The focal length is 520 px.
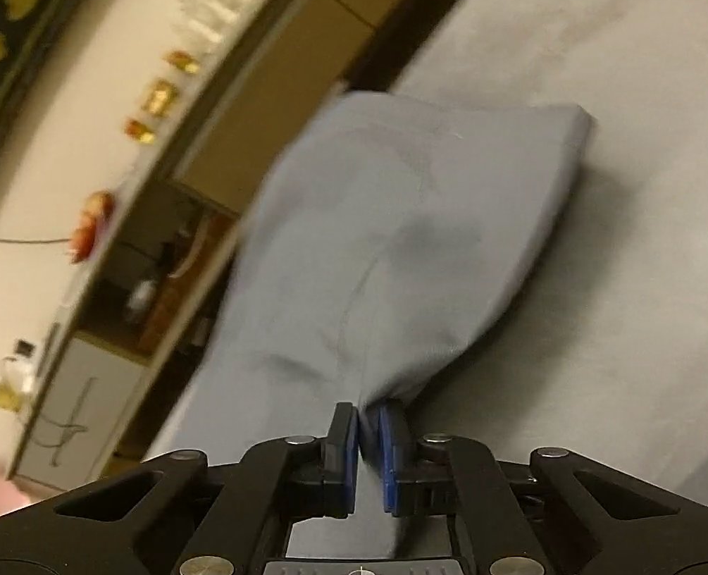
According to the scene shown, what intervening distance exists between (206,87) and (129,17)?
39.8cm

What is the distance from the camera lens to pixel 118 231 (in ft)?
4.08

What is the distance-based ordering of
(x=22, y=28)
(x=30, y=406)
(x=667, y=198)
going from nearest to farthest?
(x=667, y=198), (x=22, y=28), (x=30, y=406)

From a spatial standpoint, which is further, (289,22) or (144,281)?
(144,281)

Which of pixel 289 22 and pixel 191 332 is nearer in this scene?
pixel 289 22

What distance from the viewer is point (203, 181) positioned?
1.19 metres

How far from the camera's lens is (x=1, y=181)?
4.198 feet

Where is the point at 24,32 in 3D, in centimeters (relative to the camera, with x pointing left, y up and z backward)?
(86.5, 67.5, -105.0)

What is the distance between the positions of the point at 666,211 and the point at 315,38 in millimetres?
1137

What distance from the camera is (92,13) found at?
1.17 meters

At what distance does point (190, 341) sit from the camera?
4.703ft

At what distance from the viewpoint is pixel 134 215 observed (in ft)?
4.09

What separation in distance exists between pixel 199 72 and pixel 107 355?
79.3cm

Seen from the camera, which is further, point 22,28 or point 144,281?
point 144,281

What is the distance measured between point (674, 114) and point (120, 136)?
150.3 cm

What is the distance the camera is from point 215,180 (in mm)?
1201

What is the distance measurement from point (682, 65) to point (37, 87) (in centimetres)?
153.5

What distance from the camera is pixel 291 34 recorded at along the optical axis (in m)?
1.10

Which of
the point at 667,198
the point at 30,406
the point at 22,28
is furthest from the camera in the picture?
the point at 30,406

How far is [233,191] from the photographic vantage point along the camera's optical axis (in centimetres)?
122.9

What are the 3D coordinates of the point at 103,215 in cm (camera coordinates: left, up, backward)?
(70.1, 20.4, -133.7)

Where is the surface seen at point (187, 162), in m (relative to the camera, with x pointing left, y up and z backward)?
(0.389, 0.294, -1.161)

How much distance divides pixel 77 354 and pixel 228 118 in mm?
731
